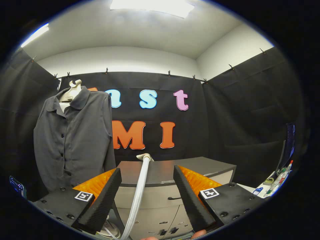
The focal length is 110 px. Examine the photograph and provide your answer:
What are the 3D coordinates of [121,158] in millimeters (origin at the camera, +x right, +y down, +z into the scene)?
(-375, 439, 972)

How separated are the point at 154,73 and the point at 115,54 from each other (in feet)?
3.587

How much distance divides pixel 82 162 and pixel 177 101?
117.7 centimetres

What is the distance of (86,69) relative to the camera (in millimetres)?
1328

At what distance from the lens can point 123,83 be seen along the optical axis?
3.780 feet

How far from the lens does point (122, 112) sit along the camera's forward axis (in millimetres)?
1073

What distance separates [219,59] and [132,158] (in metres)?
2.287

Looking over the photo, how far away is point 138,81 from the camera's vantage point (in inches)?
47.54

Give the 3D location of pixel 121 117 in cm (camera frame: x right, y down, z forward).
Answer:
(-39.2, -2.8, 105.7)

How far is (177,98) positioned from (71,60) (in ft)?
7.011

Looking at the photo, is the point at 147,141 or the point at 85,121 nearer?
the point at 85,121

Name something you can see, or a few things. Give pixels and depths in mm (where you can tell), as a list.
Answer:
- dark-topped worktop (197, 166): 474 mm
- hanger (74, 84)
- pale ribbed steamer hose (138, 193): 245 mm
- grey buttoned shirt (74, 139): 347 mm

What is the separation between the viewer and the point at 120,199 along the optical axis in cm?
26.3

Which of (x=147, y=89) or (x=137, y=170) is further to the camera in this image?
(x=147, y=89)

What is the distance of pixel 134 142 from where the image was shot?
103.8cm

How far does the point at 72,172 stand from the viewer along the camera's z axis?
29.7 cm

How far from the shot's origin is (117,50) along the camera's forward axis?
163.3 centimetres

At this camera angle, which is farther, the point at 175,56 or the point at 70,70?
the point at 175,56
